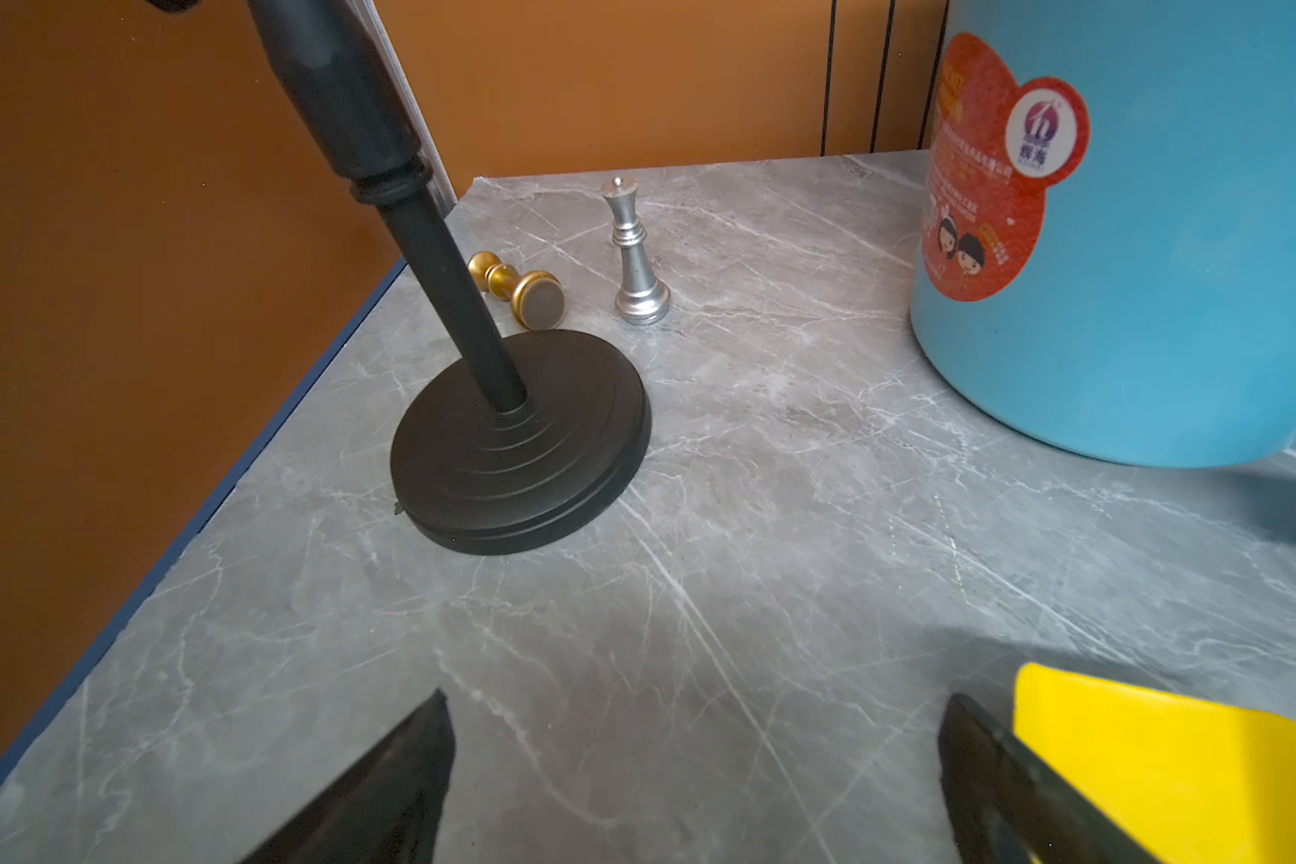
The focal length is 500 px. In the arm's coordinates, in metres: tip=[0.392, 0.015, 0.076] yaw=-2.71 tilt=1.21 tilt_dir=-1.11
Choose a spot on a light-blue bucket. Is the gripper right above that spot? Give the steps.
Light-blue bucket: pixel (1215, 300)
Where the gripper would land: (718, 791)
Gap right in the image ≈ 0.139 m
Gap up in the image ≈ 0.088 m
Image right, in the arm's axes = (cos(yaw), sin(yaw)) = (cos(-2.71), sin(-2.71)) = (-0.908, -0.418)
Image up, in the arm's axes = (-sin(yaw), cos(yaw)) = (0.418, -0.908)
Move = gap right * image right + gap up * image up = 0.139 * (-0.908, -0.418) + 0.088 * (0.418, -0.908) = (-0.089, -0.138) m
New position = tip + move = (0.392, 0.015) + (-0.089, -0.138) = (0.303, -0.123) m
Distance to move = sqrt((-0.089)^2 + (-0.138)^2) = 0.164 m
Lined up (within 0.02 m)? 0.164 >= 0.02, so no
